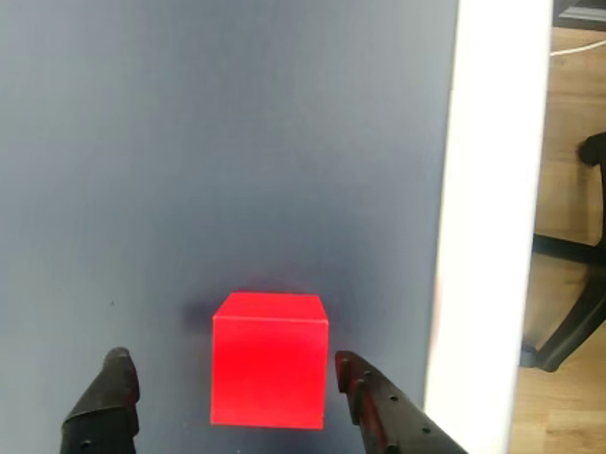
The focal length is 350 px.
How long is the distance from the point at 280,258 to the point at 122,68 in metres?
0.107

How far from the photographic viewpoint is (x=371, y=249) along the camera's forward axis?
0.527 feet

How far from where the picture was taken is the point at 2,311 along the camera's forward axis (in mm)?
146

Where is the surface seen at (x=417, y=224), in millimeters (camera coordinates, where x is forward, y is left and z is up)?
(162, -50, 1)

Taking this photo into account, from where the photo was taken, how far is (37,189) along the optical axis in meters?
0.148

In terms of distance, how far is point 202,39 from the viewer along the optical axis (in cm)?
15.4

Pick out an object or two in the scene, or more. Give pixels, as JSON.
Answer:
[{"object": "red cube", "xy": [270, 360]}]

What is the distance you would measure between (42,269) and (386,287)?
0.155 metres

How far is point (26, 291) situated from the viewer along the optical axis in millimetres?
147

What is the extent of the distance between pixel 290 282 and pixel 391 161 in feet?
0.230

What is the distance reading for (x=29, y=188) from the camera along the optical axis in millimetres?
147

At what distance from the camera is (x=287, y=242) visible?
15.7 cm

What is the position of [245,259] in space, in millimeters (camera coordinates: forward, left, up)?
(156, 26, -15)

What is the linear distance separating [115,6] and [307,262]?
138mm

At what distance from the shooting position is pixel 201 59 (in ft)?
0.504
